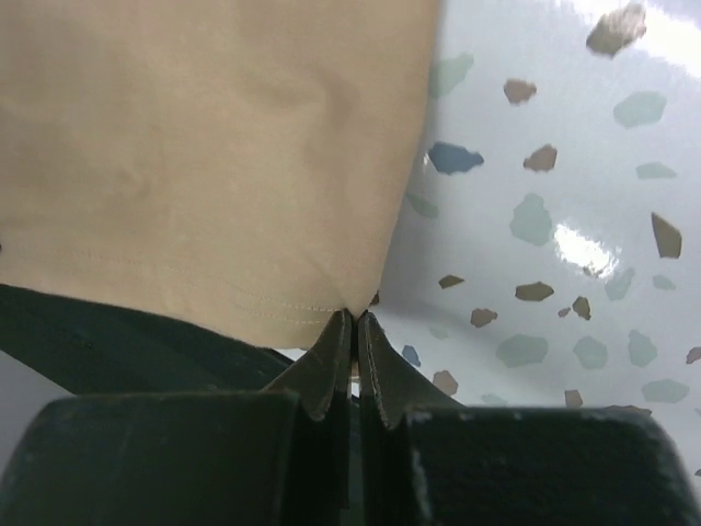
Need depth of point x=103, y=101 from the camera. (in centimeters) 18.0 centimeters
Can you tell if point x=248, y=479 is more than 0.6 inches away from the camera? Yes
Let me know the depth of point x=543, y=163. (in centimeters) 14.9 centimeters
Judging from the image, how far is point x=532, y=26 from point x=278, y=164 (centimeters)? 9.8 centimeters
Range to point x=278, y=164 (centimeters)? 16.6 centimeters
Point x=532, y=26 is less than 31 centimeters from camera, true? Yes
